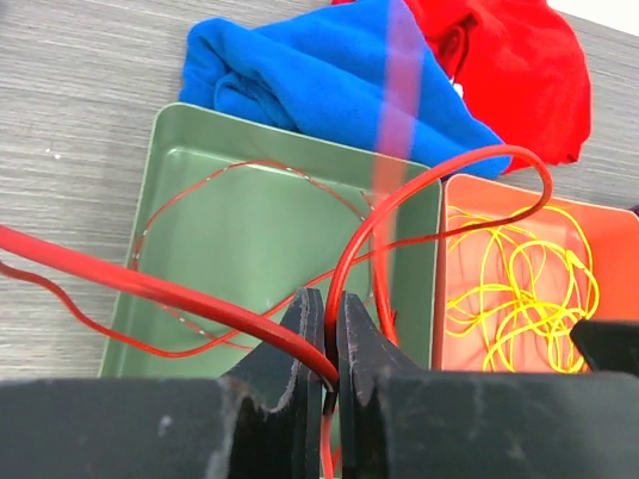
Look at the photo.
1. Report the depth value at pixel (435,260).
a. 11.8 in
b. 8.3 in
a. 11.8 in
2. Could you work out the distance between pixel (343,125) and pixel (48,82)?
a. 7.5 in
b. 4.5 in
a. 7.5 in
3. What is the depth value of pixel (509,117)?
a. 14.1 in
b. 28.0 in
a. 14.1 in
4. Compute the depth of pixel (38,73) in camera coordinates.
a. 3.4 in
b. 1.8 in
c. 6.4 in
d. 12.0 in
d. 12.0 in
